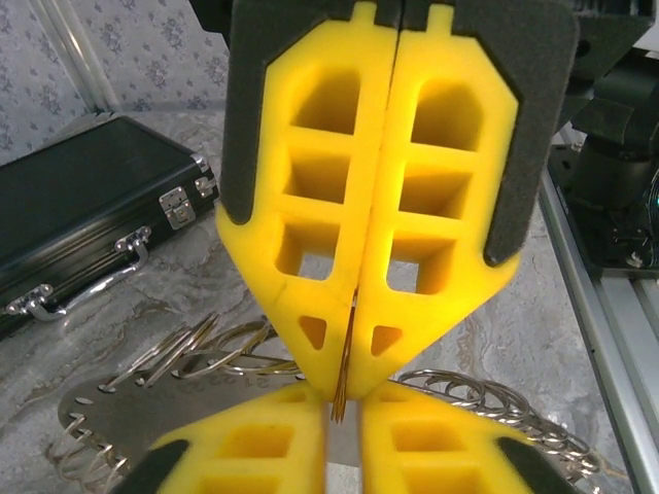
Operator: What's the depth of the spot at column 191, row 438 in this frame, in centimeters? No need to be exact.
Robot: 6 cm.
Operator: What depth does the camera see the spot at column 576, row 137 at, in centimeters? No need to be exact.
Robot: 48 cm.
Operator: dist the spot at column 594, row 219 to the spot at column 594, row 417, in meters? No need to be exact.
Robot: 0.19 m.
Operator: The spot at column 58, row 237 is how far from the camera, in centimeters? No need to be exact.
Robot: 34 cm.
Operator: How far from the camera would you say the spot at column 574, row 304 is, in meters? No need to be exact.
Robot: 0.33 m.
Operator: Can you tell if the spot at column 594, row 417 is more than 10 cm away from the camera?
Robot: Yes.
